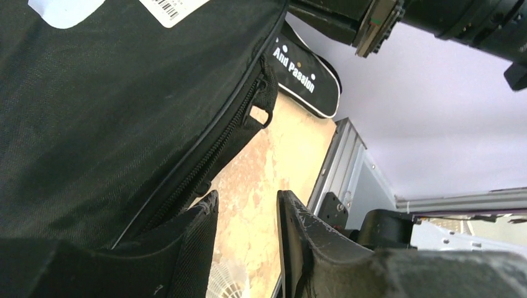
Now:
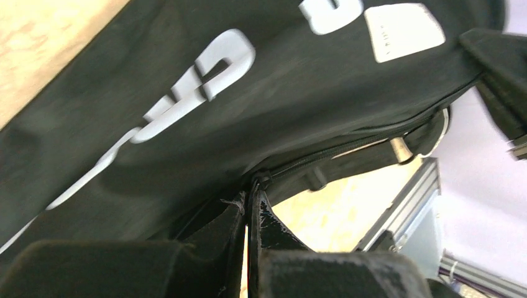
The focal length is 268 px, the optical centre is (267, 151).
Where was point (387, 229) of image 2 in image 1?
[328, 191]
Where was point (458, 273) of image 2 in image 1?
[414, 210]
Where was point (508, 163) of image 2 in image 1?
[395, 97]
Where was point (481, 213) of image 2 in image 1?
[402, 149]
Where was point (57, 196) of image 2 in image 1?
out of view
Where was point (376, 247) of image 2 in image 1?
[323, 208]
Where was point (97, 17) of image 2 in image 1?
out of view
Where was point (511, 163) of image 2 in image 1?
[397, 96]
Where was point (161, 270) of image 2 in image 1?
on the gripper
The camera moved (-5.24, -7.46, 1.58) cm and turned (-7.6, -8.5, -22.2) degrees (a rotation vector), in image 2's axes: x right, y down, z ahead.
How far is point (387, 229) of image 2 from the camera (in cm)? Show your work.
Match in image 1: (328, 191)
Lens distortion: small
Corrected for the turn = (328, 191) rotated by (7.6, 8.5, 22.2) degrees = (356, 185)
Disparity in y = 185 - 229 = -44 px
Pixels from centre = 185 - 151 = 34 px
Depth = (focal length * move down - pixels from centre * move ahead) / disparity = (268 * (-7.46) - 34 * 1.58) / (-44) = (-1999.28 - 53.72) / (-44) = -2053 / (-44) = 46.7 cm
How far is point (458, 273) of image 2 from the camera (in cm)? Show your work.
Match in image 1: (414, 210)
Lens distortion: small
Corrected for the turn = (414, 210) rotated by (7.6, 8.5, 22.2) degrees = (434, 239)
Disparity in y = 239 - 273 = -34 px
Pixels from centre = 239 - 151 = 88 px
Depth = (focal length * move down - pixels from centre * move ahead) / disparity = (268 * (-7.46) - 88 * 1.58) / (-34) = (-1999.28 - 139.04) / (-34) = -2138.32 / (-34) = 62.9 cm
